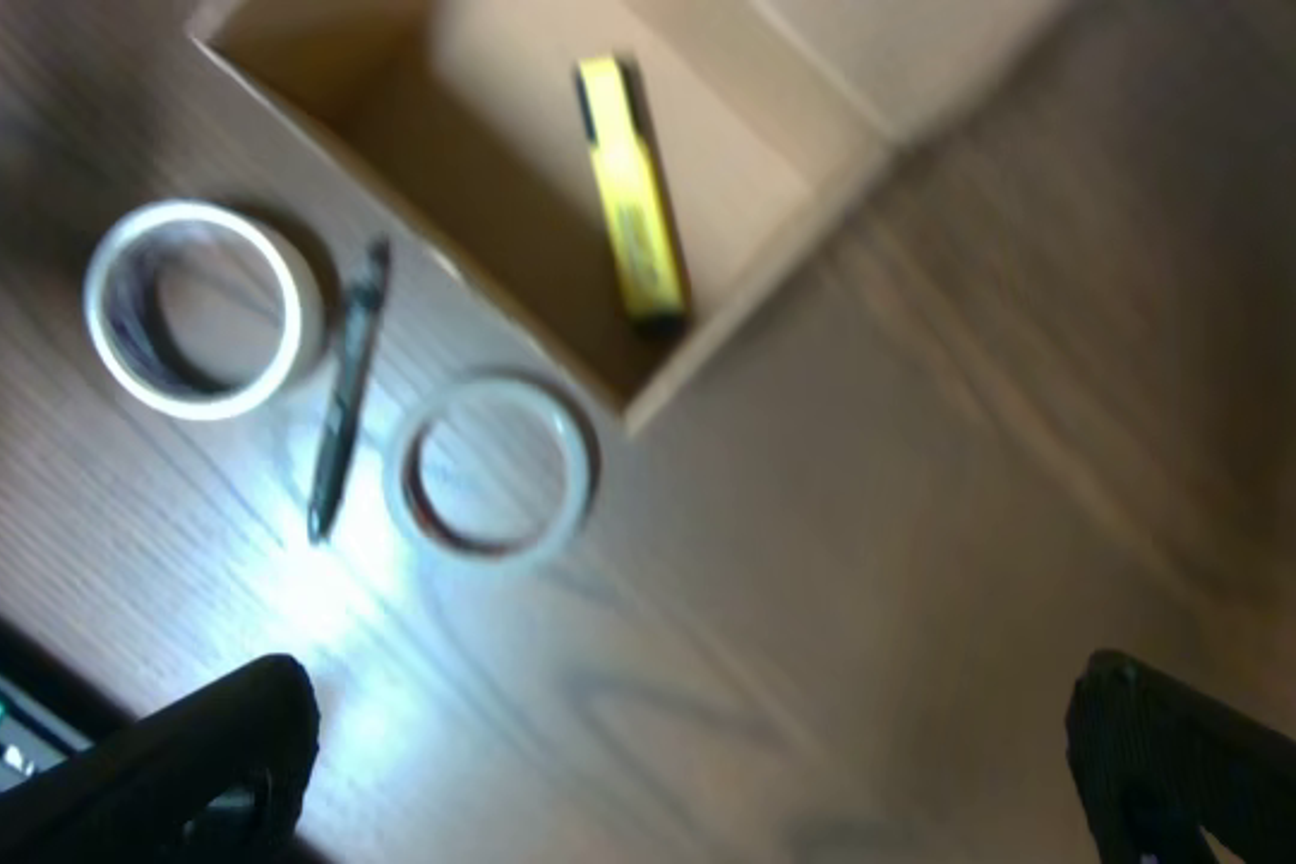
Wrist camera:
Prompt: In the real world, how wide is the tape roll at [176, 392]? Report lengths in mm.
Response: Just about 95 millimetres.

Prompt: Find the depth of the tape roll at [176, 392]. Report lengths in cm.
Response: About 34.8 centimetres from the camera.

